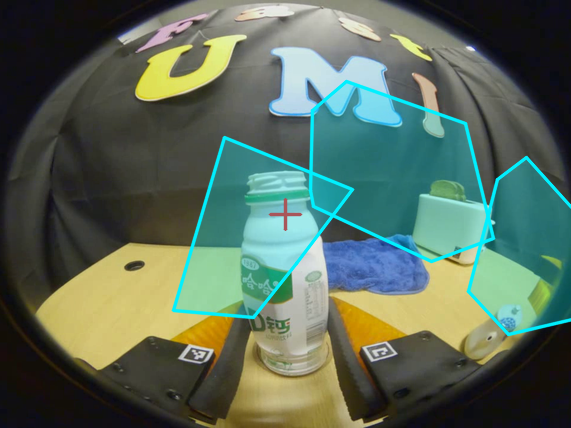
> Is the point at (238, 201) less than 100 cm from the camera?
Yes
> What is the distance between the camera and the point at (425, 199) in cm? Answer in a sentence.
The point at (425, 199) lies at roughly 45.7 cm from the camera.
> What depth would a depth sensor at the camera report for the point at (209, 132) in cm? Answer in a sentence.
The camera sees the point at (209, 132) at a depth of 38.1 cm.
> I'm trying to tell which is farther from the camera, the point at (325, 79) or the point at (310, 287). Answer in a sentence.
For the point at (325, 79) versus the point at (310, 287), the deeper object is the point at (325, 79).
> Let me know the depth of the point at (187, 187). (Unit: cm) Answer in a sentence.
The camera sees the point at (187, 187) at a depth of 40.8 cm.
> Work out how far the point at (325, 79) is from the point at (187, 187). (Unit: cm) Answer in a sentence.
The Euclidean distance from the point at (325, 79) to the point at (187, 187) measures 47.2 cm.
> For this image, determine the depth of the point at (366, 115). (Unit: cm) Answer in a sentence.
The distance between the lens and the point at (366, 115) is 40.9 cm.
